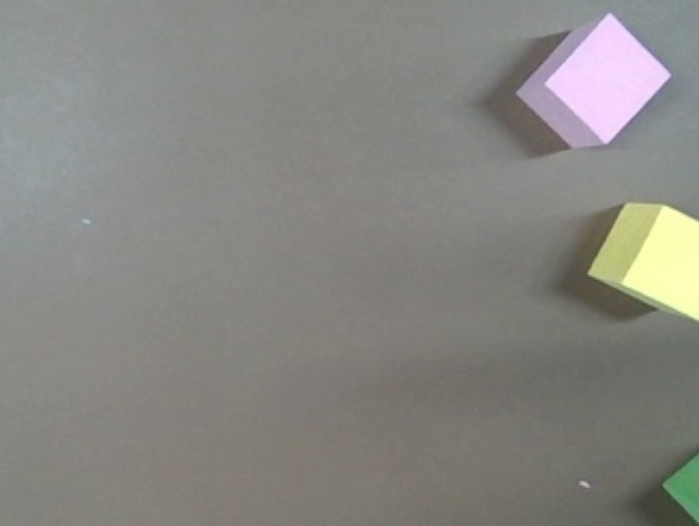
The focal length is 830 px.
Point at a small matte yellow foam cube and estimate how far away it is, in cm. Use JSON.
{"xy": [663, 258], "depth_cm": 56.2}
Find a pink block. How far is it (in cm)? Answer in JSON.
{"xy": [601, 76], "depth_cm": 54.1}
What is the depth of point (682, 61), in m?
0.600
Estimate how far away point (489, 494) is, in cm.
65.7
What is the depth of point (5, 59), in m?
0.602
